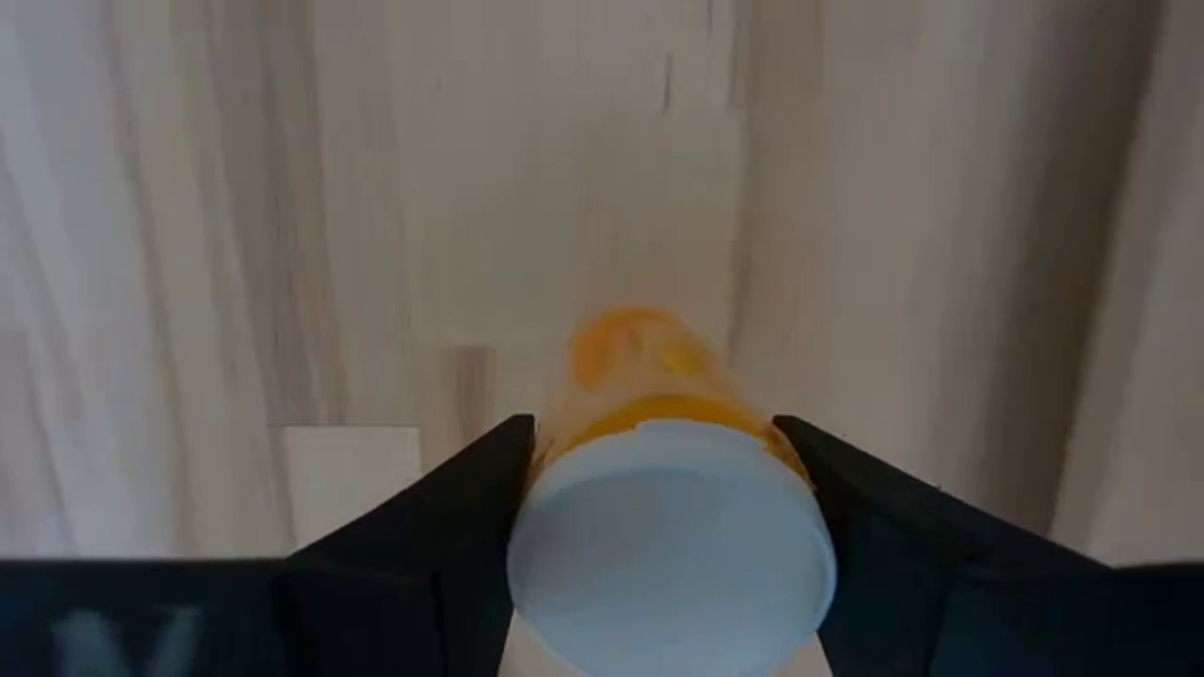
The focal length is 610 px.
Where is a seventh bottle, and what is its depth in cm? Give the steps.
Position in the image: (670, 518)
Edges: (523, 491), (813, 491)
Apparent size = 813 - 523 = 290 px
Physical size: about 3.7 cm
Depth = focal length * physical size / apparent size = 610 * 3.7 / 290 = 7.8 cm
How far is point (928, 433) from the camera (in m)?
0.19
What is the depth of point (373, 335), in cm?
17.7
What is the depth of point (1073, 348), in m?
0.18
